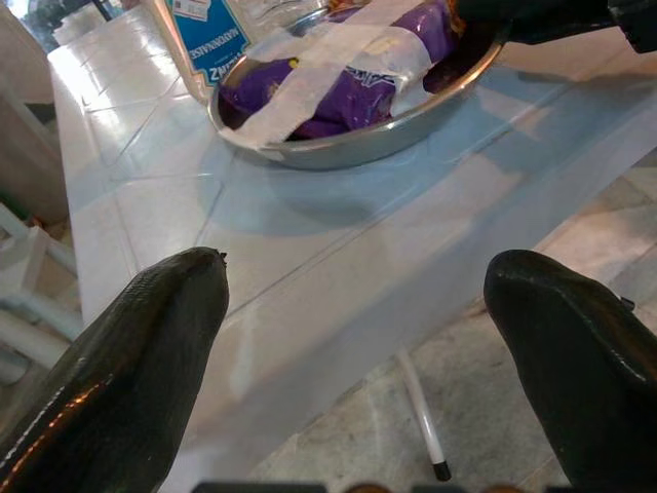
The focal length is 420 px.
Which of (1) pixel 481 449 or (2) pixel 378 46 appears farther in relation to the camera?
(1) pixel 481 449

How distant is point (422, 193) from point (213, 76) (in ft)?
0.598

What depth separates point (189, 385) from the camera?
78 mm

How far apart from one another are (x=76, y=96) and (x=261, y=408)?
17.69 inches

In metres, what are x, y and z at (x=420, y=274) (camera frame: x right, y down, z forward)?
(0.034, 0.011, 0.158)

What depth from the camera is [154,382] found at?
6.4 centimetres

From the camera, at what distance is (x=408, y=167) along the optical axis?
0.194m

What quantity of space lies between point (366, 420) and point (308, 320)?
2.493 ft

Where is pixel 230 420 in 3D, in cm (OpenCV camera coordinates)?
(-3.6, 6.2, 14.6)

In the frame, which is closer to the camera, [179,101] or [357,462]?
[179,101]

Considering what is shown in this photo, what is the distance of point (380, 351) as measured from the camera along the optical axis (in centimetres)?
16.6

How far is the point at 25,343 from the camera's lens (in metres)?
0.995

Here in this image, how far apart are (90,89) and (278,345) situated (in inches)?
16.96

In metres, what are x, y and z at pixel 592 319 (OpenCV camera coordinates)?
(0.042, 0.012, 0.065)

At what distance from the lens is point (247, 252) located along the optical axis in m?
0.191

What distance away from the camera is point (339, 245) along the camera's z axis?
0.578 ft

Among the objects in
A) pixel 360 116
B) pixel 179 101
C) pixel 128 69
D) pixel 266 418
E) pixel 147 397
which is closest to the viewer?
pixel 147 397

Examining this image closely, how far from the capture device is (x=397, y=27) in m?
0.215

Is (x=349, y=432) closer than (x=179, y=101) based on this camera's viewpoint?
No

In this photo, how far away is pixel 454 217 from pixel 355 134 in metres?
0.055

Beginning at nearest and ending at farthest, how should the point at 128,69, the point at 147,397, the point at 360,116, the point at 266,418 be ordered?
the point at 147,397 < the point at 266,418 < the point at 360,116 < the point at 128,69

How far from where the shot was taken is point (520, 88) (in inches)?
8.17
